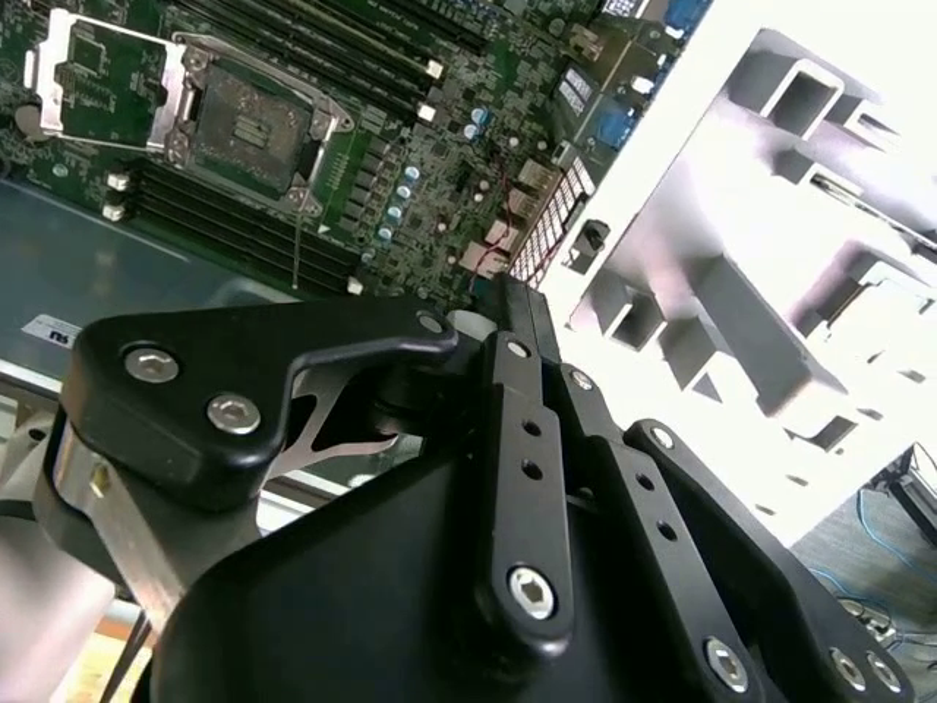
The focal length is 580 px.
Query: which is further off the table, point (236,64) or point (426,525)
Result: It's point (426,525).
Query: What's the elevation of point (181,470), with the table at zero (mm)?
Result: Its height is 304 mm.
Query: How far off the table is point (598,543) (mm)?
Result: It's 295 mm up.
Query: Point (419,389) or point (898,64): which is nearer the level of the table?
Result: It's point (898,64).
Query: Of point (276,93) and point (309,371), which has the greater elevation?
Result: It's point (309,371).
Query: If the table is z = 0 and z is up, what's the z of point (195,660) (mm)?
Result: It's 325 mm up.
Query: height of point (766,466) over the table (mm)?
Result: It's 0 mm up.
